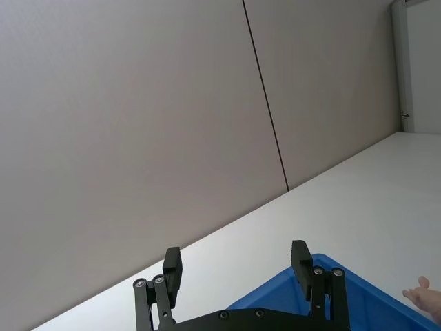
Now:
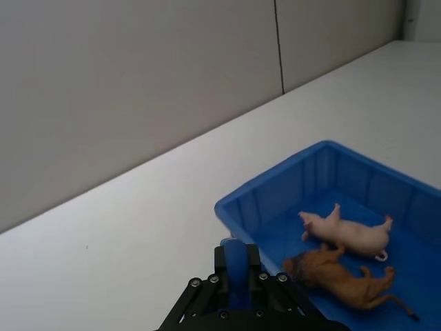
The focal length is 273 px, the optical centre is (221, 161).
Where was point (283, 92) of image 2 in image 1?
[287, 189]
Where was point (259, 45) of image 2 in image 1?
[258, 148]
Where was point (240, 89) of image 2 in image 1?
[243, 189]
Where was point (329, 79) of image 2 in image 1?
[333, 174]
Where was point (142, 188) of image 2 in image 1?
hidden
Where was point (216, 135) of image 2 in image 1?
[219, 237]
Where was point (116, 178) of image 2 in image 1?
[116, 285]
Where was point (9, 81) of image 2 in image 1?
[27, 198]
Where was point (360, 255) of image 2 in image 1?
out of view
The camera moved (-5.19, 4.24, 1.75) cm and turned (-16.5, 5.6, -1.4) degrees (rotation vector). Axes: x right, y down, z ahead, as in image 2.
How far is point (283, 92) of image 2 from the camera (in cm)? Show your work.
Same point in image 1: (287, 189)
Lens distortion: small
Without the rotation = (287, 189) rotated by (16.5, -5.6, 1.4) degrees = (260, 111)
Shift in x = 260 - 283 = -23 px
Pixels from centre = 260 - 221 = 39 px
Depth = (focal length × move right - pixels from centre × move ahead) / shift = (273 × (-5.19) - 39 × 1.75) / (-23) = (-1416.87 - 68.25) / (-23) = -1485.12 / (-23) = 64.6 cm
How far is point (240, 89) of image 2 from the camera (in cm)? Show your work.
Same point in image 1: (243, 189)
Lens distortion: small
Without the rotation = (243, 189) rotated by (16.5, -5.6, 1.4) degrees = (216, 110)
Shift in x = 216 - 240 = -24 px
Pixels from centre = 216 - 221 = -5 px
Depth = (focal length × move right - pixels from centre × move ahead) / shift = (273 × (-5.19) - (-5) × 1.75) / (-24) = (-1416.87 - (-8.75)) / (-24) = -1408.12 / (-24) = 58.7 cm
